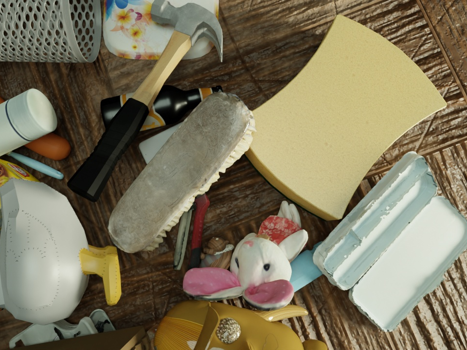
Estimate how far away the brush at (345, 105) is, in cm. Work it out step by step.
Edges: (401, 50), (273, 187)
True size parallel to the image plane ≈ 27.1 cm
Size in pixels = sqrt((401 - 273)^2 + (187 - 50)^2) = 187 px
Focal length ≈ 450 px
Depth = focal length * true size / size in pixels = 450 * 27.1 / 187 = 65.2 cm
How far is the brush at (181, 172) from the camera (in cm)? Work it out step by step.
Edges: (244, 103), (114, 244)
True size parallel to the image plane ≈ 26.7 cm
Size in pixels = sqrt((244 - 114)^2 + (244 - 103)^2) = 192 px
Depth = focal length * true size / size in pixels = 450 * 26.7 / 192 = 62.6 cm
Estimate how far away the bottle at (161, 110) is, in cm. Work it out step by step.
Edges: (101, 116), (222, 90)
True size parallel to the image plane ≈ 18.6 cm
Size in pixels = sqrt((222 - 101)^2 + (116 - 90)^2) = 124 px
Depth = focal length * true size / size in pixels = 450 * 18.6 / 124 = 67.5 cm
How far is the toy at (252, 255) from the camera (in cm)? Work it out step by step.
Edges: (186, 293), (298, 211)
True size parallel to the image plane ≈ 18.5 cm
Size in pixels = sqrt((298 - 186)^2 + (293 - 211)^2) = 139 px
Depth = focal length * true size / size in pixels = 450 * 18.5 / 139 = 59.9 cm
